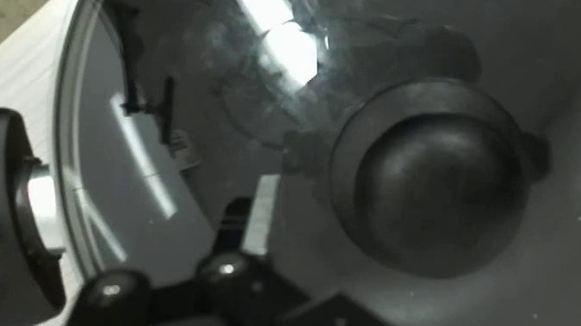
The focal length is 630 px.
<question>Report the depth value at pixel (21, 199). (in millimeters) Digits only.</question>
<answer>250</answer>
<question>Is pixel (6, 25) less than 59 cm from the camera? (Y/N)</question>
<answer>N</answer>
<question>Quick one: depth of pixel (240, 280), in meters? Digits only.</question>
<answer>0.112</answer>
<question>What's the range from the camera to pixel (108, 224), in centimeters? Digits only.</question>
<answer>24.3</answer>
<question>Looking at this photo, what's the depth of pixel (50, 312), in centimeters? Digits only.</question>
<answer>25.8</answer>
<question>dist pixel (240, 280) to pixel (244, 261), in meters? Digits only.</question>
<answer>0.005</answer>
